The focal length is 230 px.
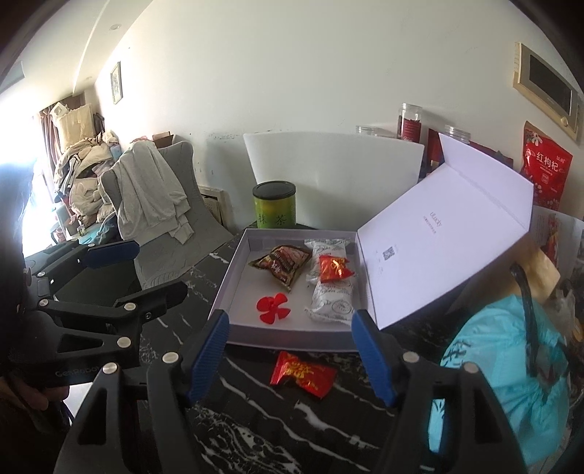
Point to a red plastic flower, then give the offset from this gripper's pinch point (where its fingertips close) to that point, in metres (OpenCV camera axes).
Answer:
(272, 308), offset (-0.027, 0.047, 0.196)

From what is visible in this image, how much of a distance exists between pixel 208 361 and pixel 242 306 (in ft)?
0.940

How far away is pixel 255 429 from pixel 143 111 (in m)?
1.748

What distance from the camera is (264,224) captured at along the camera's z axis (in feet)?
1.470

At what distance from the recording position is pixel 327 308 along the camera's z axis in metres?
0.309

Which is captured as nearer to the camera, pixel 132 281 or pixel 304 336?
pixel 304 336

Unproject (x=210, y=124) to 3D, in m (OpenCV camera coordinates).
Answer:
(-0.347, -0.557, 0.821)

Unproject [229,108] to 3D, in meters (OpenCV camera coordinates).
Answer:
(-0.234, -0.561, 0.721)

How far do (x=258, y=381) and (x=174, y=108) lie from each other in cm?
126.0

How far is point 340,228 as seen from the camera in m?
0.489

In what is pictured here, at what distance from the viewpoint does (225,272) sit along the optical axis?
43.3 cm

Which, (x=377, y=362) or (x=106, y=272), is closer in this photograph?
(x=377, y=362)

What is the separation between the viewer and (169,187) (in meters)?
0.841

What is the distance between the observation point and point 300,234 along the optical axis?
1.439ft

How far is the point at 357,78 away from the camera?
0.438 metres

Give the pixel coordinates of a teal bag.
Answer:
(493, 365)

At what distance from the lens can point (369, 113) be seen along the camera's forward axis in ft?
1.577

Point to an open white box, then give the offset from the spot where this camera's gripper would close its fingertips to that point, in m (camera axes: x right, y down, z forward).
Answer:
[237, 292], offset (-0.094, 0.034, 0.257)

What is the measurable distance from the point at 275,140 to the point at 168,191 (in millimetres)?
664

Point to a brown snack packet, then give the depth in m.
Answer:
[285,264], 0.393 m

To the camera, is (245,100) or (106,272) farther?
(106,272)
